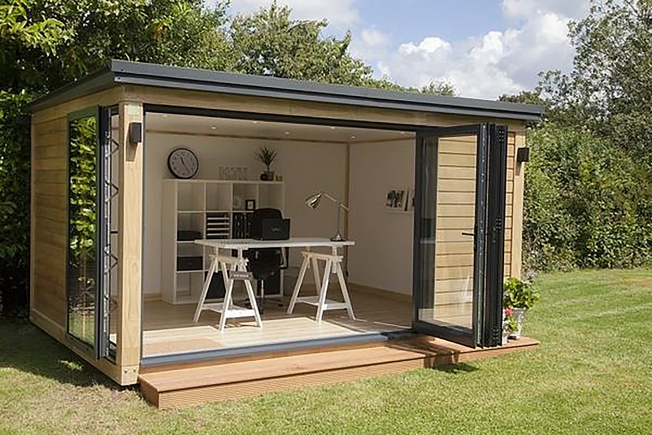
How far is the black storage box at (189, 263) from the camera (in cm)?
907.0
